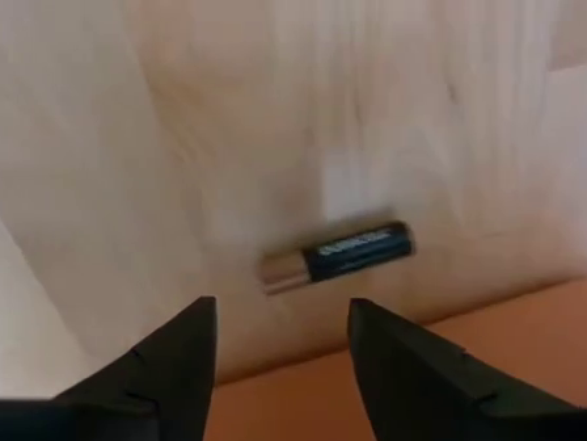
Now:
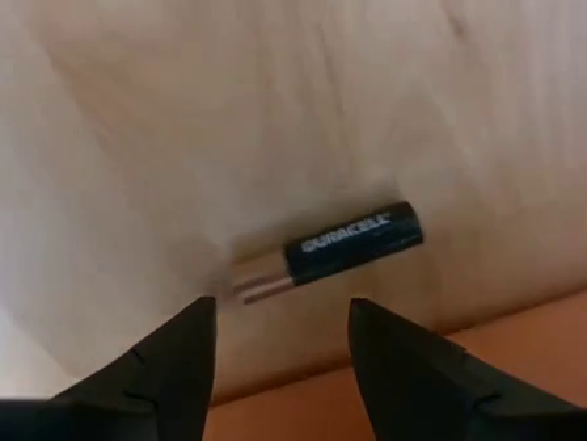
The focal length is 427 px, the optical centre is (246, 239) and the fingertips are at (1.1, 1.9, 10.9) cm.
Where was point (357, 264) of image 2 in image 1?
[361, 267]
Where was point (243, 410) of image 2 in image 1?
[252, 388]
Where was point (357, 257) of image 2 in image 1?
[362, 262]
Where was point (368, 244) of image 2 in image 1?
[372, 252]
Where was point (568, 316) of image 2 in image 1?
[513, 317]
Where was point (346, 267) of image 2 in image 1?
[353, 269]
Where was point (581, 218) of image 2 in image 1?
[527, 242]
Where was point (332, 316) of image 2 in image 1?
[335, 310]
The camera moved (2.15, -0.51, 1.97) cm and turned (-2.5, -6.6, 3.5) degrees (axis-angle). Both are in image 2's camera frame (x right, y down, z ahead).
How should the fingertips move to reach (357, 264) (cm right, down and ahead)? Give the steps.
Match in image 1: (361, 267)
Lens distortion: small
Corrected for the turn = (361, 267) rotated by (2.5, 6.6, -3.5) degrees = (416, 240)
Disparity in x = 416 - 357 = 59 px
Pixels from centre = 416 - 246 = 170 px
Depth = (focal length · move right - pixels from centre · move ahead) / disparity = (427 · 2.15 - 170 · 1.97) / 59 = (918.05 - 334.9) / 59 = 583.15 / 59 = 9.9 cm
Right of the camera = (x - centre x) · depth / focal length = (357 - 246) · 9.9 / 427 = 2.6 cm
Down from the camera = (y - centre y) · depth / focal length = (264 - 239) · 9.9 / 427 = 0.6 cm
Offset = (right, down, depth) - fingertips = (2.6, 0.6, 9.9) - (1.1, 1.9, 10.9) = (1.5, -1.3, -1.0) cm
Would closing now pinch that exact spot? maybe
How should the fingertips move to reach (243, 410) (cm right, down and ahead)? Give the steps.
Match in image 1: (252, 388)
Lens distortion: small
Corrected for the turn = (252, 388) rotated by (2.5, 6.6, -3.5) degrees = (310, 367)
Disparity in x = 310 - 243 = 67 px
Pixels from centre = 310 - 246 = 64 px
Depth = (focal length · move right - pixels from centre · move ahead) / disparity = (427 · 2.15 - 64 · 1.97) / 67 = (918.05 - 126.08) / 67 = 791.97 / 67 = 11.8 cm
Right of the camera = (x - centre x) · depth / focal length = (243 - 246) · 11.8 / 427 = -0.1 cm
Down from the camera = (y - centre y) · depth / focal length = (410 - 239) · 11.8 / 427 = 4.7 cm
Offset = (right, down, depth) - fingertips = (-0.1, 4.7, 11.8) - (1.1, 1.9, 10.9) = (-1.2, 2.8, 0.9) cm
Would closing now pinch that exact spot? no
